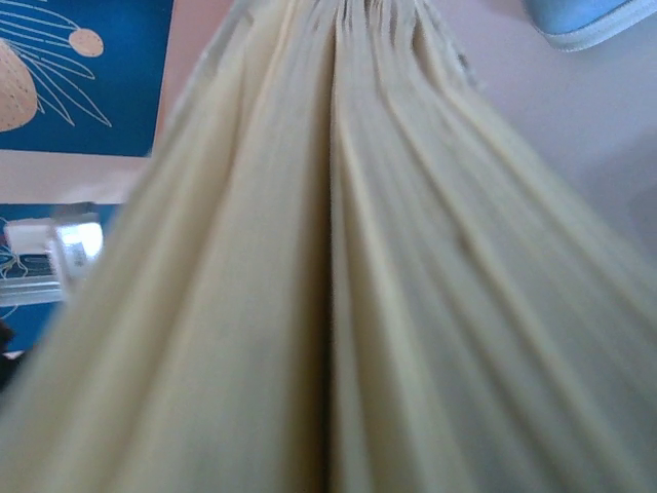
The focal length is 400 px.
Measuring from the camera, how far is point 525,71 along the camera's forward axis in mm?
235

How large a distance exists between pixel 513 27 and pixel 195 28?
0.40 metres

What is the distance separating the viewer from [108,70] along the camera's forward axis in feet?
1.66

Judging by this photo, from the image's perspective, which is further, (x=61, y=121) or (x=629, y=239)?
(x=61, y=121)

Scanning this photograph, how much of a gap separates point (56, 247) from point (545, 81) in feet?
0.98

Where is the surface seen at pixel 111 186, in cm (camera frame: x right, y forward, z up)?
(-36.2, 67.7, 9.9)

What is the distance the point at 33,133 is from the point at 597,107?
0.65 metres

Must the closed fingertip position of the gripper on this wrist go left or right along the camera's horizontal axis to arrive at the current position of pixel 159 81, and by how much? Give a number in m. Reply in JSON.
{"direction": "left", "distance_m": 0.226}

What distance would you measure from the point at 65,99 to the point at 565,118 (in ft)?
1.88

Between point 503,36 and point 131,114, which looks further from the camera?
point 131,114

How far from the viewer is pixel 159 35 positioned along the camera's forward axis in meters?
0.49

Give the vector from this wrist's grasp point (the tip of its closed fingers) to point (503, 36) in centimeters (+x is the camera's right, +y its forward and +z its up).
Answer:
(10.8, 15.2, 16.3)

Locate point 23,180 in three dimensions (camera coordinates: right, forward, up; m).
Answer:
(-0.463, 0.610, 0.099)

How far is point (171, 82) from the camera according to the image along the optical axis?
547 millimetres

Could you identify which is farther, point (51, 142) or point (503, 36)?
point (51, 142)

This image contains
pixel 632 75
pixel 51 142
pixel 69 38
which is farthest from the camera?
pixel 51 142

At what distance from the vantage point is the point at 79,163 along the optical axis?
0.62 meters

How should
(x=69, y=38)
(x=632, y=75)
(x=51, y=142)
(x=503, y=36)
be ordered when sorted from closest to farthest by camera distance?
(x=632, y=75) → (x=503, y=36) → (x=69, y=38) → (x=51, y=142)

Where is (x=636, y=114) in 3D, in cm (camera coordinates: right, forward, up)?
(14.8, 18.8, 6.2)

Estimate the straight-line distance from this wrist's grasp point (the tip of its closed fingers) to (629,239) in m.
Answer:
0.18

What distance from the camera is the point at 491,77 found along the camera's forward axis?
10.05 inches

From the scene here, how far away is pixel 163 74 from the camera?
534 mm

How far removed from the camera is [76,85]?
510mm

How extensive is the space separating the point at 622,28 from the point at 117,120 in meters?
0.59

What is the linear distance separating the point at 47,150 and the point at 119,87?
0.16 metres

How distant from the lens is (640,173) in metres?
0.19
